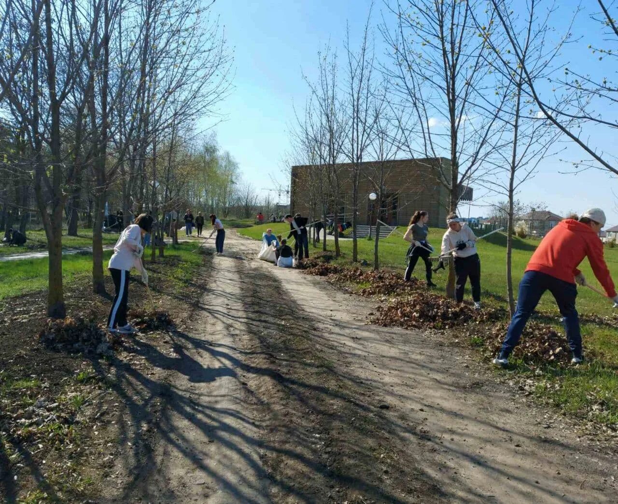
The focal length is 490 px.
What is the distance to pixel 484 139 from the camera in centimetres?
844

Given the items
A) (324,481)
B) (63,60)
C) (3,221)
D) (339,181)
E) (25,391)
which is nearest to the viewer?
(324,481)

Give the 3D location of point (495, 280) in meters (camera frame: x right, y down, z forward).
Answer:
(4.95, 0.76, 13.02)

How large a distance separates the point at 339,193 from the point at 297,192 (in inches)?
295

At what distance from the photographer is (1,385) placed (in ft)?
15.7

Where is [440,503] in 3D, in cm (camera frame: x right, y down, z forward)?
(82, 157, 306)

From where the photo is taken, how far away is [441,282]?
11984 mm

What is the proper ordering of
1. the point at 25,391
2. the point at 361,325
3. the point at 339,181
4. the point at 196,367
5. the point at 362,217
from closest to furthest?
the point at 25,391, the point at 196,367, the point at 361,325, the point at 339,181, the point at 362,217

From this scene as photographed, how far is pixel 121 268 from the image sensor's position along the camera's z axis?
22.4 ft

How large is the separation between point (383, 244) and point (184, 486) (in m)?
23.9

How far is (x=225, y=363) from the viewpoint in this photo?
5.82 meters

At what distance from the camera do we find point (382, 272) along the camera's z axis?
42.6ft

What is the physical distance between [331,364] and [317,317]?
2.68 m

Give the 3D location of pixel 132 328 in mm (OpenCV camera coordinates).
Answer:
(-2511, 1082, 6984)

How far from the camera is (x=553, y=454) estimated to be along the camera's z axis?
3775mm

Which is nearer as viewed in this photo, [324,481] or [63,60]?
[324,481]

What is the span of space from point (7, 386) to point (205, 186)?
45224 millimetres

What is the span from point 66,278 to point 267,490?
9924mm

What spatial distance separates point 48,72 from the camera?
21.5 ft

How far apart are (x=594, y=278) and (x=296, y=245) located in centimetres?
998

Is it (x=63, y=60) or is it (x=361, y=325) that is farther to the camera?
(x=361, y=325)

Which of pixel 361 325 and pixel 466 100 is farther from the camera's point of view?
pixel 361 325

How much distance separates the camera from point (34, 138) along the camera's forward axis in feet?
21.8
